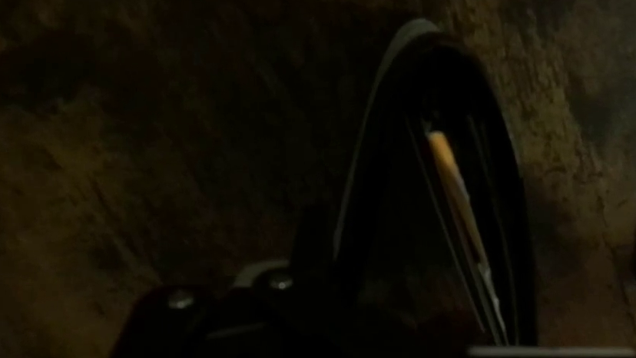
* **camera-to-mottled brown counter at <154, 134> distance:** 24.5 cm
* **camera-to-spot at pixel <571, 342> distance:** 27.5 cm
* **camera range to the spot at pixel <82, 260>:** 26.6 cm
